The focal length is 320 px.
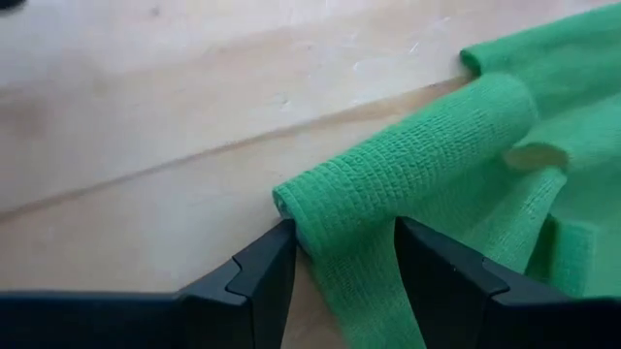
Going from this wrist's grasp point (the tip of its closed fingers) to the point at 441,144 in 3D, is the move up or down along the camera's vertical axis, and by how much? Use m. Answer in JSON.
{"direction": "up", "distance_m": 0.031}

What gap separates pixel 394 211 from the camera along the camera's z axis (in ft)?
0.367

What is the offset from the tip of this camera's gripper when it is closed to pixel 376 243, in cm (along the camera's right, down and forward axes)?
(1.4, 0.6, 0.8)

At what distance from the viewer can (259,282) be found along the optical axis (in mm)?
63

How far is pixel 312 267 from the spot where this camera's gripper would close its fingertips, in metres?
0.018

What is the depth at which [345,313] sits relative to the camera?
0.114 meters

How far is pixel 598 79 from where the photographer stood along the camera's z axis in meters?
0.153

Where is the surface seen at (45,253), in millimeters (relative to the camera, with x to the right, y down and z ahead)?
(-91, 26, 106)

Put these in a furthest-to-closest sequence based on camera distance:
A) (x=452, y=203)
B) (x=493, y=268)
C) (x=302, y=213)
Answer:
(x=452, y=203) → (x=302, y=213) → (x=493, y=268)

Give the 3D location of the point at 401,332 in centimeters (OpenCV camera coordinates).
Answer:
(3.3, 5.7, 11.5)

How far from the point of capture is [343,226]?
4.13 inches

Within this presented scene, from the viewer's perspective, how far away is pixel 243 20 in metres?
0.138

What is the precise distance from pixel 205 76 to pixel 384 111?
79 mm

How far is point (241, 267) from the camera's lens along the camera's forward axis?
0.068m

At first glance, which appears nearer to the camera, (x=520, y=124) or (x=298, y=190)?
(x=298, y=190)

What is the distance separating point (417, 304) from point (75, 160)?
0.414 feet

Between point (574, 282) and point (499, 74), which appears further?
point (499, 74)

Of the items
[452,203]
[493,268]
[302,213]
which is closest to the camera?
[493,268]

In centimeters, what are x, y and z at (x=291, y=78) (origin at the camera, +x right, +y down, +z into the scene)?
(-0.9, -4.3, 13.6)

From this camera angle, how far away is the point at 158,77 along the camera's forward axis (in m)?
0.126

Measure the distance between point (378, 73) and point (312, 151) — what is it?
0.164 feet

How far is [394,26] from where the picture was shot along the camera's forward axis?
152mm

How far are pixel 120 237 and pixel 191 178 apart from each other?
0.032 m

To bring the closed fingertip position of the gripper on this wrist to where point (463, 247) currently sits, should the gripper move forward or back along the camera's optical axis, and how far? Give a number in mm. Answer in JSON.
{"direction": "back", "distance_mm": 31}

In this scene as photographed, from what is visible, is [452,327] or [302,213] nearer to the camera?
[452,327]

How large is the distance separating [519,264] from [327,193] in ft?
0.249

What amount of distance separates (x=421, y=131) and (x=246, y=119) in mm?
69
